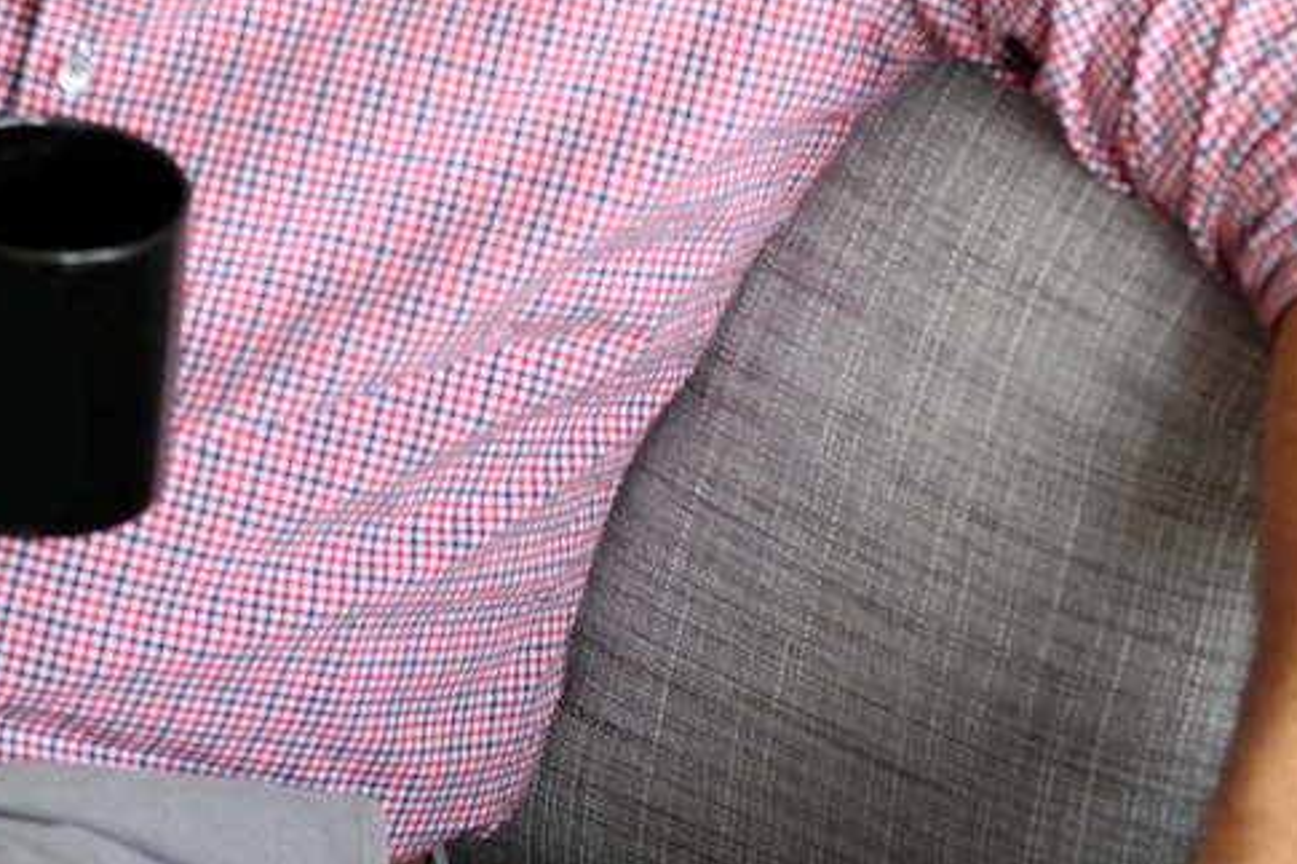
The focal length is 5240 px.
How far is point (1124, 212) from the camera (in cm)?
151.4
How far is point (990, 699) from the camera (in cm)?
151.7
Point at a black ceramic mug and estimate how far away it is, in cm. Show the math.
Location: (38, 322)
Endpoints: (22, 530), (54, 124)
Size in pixels = √((54 − 22)² + (530 − 124)²) = 407 px
Actual size ≈ 10.3 cm
Distance = focal length × actual size / size in pixels = 5240 × 10.3 / 407 = 132.6 cm
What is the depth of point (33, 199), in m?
1.333
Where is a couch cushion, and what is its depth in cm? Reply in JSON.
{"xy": [1041, 536], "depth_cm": 150.6}
